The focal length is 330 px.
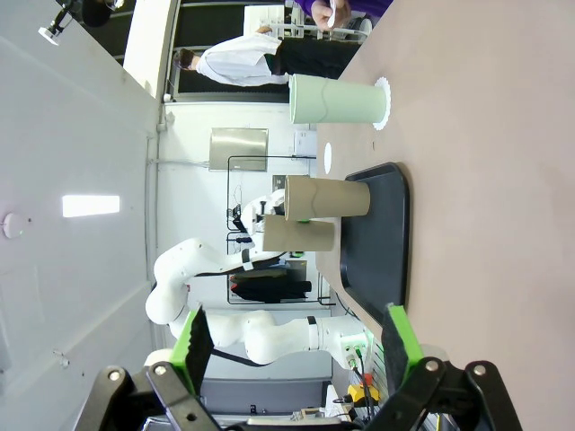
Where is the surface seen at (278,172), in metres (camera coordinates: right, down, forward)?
(-0.174, -0.684, 4.266)

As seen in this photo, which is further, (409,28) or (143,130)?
(143,130)

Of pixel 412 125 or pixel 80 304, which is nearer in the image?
pixel 412 125

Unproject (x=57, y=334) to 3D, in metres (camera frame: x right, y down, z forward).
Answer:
(-1.715, 0.804, 1.857)

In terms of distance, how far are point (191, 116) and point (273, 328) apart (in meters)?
3.83

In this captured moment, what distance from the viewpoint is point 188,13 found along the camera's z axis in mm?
3933

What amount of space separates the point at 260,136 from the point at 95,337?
3.12 meters

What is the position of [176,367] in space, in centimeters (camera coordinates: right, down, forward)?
(-3.9, 4.8, 9.7)

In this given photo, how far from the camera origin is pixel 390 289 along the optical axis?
0.50 meters

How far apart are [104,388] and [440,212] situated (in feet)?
1.22

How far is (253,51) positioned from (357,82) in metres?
1.70

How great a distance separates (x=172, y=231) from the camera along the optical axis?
412.2 centimetres

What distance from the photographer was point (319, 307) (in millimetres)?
4302

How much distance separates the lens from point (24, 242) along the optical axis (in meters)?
1.55

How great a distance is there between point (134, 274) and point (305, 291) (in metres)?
2.15

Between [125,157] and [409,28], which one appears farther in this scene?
[125,157]

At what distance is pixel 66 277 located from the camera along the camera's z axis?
6.757ft

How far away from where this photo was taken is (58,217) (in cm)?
196.1

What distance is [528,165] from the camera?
21.3cm

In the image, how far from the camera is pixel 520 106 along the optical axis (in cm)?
21.4

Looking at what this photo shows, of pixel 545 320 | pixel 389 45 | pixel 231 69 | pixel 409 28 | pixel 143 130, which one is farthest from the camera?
pixel 143 130

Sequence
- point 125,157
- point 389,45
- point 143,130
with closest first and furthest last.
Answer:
point 389,45, point 125,157, point 143,130

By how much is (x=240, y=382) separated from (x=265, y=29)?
4526mm
